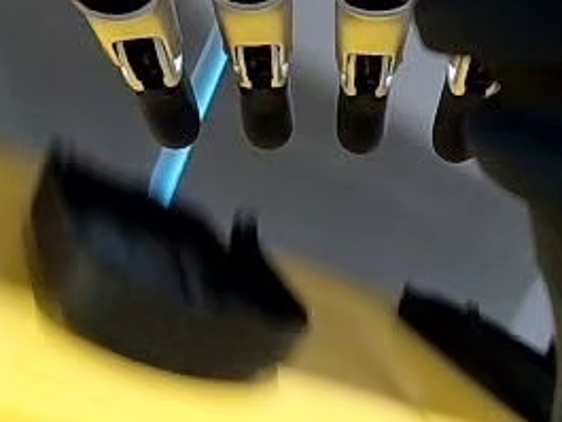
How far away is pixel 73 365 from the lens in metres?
0.28

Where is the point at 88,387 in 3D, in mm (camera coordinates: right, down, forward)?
(-80, 73, 271)

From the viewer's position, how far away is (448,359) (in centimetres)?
59.1

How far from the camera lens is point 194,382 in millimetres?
314

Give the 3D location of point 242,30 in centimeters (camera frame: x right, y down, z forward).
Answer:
(-0.9, -4.5, 17.6)

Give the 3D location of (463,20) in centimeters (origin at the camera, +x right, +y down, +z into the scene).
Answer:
(1.6, -1.7, 6.2)

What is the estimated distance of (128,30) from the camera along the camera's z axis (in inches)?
5.85

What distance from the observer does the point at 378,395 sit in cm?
41.6

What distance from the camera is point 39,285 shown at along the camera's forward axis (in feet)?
1.11

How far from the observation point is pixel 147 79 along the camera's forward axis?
6.56 inches

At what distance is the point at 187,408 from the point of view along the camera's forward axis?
290 millimetres

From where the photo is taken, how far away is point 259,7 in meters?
0.17
